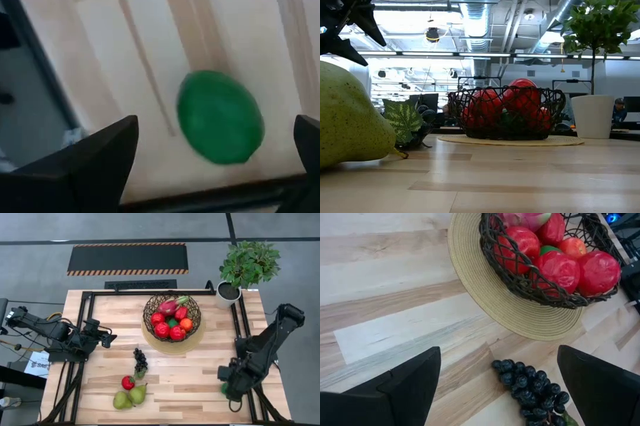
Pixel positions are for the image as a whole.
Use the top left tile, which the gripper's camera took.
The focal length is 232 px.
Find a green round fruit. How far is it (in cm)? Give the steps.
Position in the image: (220, 117)
Edge pixels: (180, 84), (256, 149)
Size in pixels = √((256 − 180)² + (149 − 84)²) = 100 px
Physical size ≈ 8.4 cm
Distance = focal length × physical size ÷ size in pixels = 232 × 8.4 ÷ 100 = 19.5 cm
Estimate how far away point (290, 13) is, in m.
0.201
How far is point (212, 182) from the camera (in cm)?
26.1
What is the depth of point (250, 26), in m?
0.207
